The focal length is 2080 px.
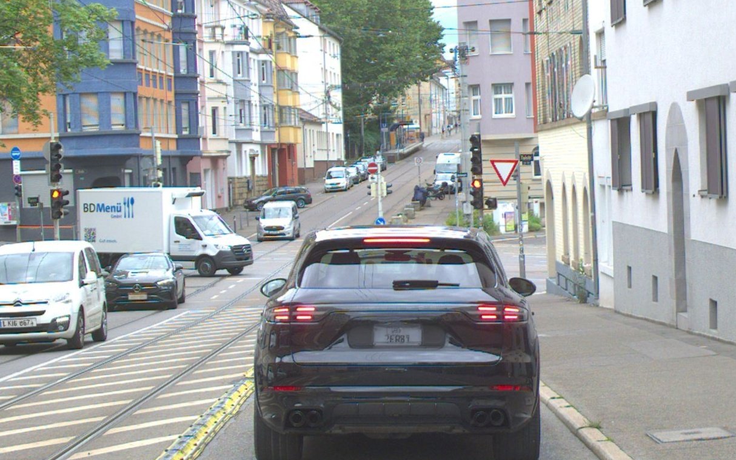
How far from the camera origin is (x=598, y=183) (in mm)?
46105

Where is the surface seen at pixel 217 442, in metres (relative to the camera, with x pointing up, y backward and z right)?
(-1.64, -16.16, -1.17)

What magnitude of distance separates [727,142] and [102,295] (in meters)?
12.1

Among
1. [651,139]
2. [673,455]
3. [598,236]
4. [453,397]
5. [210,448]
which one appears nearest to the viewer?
[453,397]

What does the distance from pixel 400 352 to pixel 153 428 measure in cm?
531

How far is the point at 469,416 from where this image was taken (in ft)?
44.1

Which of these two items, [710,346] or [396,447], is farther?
[710,346]

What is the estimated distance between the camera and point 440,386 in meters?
13.3

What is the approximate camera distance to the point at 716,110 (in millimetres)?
27387

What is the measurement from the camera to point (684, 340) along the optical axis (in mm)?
28412

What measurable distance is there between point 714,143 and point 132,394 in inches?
358

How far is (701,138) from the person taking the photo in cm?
2866

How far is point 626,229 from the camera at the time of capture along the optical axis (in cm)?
4019

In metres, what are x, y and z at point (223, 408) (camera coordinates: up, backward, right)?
(-1.73, -20.36, -1.42)

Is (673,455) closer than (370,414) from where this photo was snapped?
No

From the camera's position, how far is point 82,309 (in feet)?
110

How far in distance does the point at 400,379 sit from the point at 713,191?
1524 centimetres

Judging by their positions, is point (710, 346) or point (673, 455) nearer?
point (673, 455)

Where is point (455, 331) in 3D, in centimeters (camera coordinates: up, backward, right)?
(-64, -1335, 56)

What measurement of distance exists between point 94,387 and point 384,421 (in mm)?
11404

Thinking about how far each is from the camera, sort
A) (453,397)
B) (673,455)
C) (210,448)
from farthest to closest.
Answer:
(210,448) → (673,455) → (453,397)

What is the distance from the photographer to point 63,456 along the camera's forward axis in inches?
635

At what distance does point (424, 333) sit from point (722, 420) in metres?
4.31
